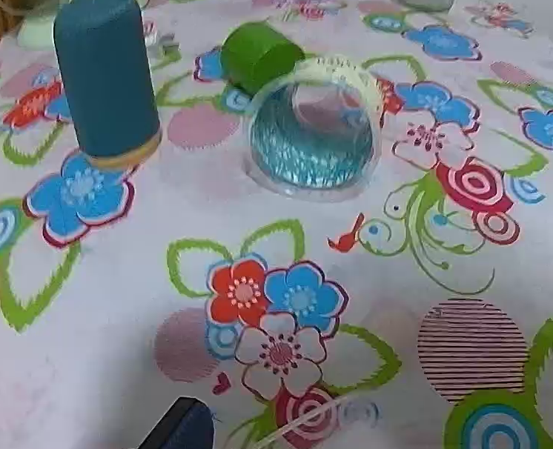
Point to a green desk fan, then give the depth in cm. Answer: Not in view
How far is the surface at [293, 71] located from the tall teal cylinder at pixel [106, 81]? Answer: 11 centimeters
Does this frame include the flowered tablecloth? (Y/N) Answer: Y
